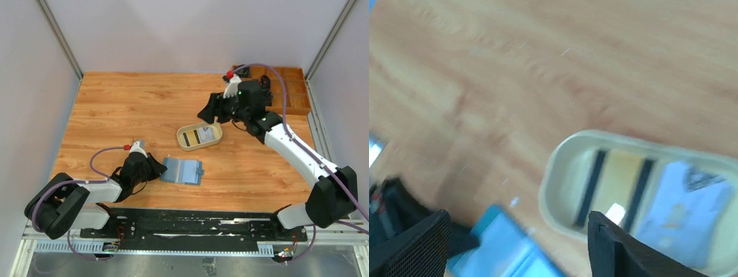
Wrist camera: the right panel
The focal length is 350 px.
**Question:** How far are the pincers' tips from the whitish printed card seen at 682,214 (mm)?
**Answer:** roughly 223 mm

